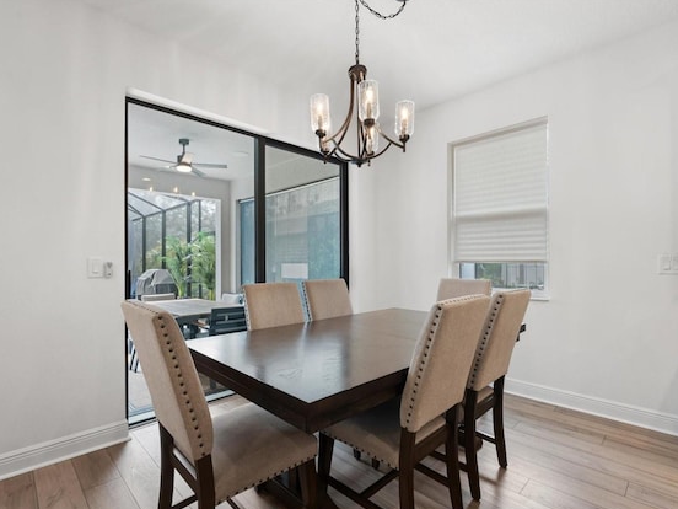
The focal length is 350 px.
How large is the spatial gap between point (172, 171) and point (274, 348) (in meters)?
2.03

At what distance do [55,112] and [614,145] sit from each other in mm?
3726

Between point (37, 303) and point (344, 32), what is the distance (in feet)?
8.40

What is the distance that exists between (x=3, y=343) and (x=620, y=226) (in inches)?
157

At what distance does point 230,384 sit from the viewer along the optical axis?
129 cm

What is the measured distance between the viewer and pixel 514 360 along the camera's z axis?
3127 millimetres

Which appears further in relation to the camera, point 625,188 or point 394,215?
point 394,215

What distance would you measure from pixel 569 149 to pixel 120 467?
12.3 feet

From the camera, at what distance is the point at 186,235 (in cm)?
291

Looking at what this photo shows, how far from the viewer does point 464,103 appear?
3.46 m

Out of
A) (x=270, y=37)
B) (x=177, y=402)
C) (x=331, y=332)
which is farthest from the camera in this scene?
(x=270, y=37)

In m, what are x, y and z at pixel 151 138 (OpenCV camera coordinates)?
(-1.47, -0.91, 2.66)

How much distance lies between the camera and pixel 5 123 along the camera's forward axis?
70.1 inches

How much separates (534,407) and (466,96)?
2.79 metres

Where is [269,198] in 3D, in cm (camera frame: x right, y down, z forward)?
(-66, -53, 328)

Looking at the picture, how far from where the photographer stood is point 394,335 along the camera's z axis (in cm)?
191

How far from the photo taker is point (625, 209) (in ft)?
8.70

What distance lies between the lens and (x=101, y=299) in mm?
2099

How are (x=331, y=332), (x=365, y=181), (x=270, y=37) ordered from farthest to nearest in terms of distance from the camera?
(x=365, y=181) → (x=270, y=37) → (x=331, y=332)

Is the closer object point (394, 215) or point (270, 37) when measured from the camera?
point (270, 37)

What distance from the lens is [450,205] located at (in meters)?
3.60

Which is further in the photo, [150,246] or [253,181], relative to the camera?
[253,181]

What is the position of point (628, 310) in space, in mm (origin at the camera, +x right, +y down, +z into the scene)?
(2041, 397, 2625)
